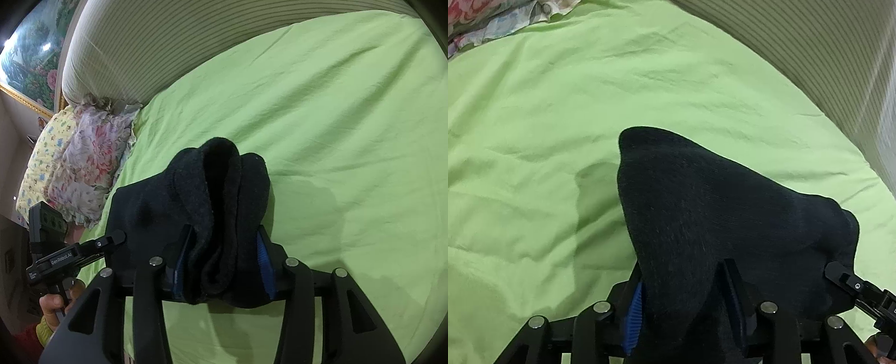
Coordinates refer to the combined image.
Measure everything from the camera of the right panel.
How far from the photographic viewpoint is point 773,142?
0.847 ft

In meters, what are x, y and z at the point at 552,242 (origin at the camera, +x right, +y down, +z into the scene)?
(-0.082, 0.039, 0.137)

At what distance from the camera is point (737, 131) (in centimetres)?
22.9

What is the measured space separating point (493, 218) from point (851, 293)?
0.958 ft

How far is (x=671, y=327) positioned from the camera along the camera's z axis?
8.8 centimetres

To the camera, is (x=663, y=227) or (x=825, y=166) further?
(x=825, y=166)

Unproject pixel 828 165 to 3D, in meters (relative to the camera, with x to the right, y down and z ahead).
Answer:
(0.264, -0.034, 0.322)

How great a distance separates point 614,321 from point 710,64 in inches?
10.41

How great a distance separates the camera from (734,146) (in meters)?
0.222

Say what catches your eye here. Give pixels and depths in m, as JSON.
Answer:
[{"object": "dark pants", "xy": [712, 238], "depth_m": 0.115}, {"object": "green bed", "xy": [507, 142], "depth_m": 0.134}]

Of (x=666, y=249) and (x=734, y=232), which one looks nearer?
(x=666, y=249)

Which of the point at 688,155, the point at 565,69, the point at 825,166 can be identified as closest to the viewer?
the point at 688,155

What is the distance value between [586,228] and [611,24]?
0.715 feet

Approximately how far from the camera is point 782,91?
28.7 cm

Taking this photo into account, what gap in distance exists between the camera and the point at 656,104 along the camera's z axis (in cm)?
19.8

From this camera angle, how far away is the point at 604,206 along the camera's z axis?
161 millimetres

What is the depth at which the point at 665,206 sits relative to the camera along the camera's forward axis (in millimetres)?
107

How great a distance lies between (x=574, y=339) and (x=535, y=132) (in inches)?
5.74
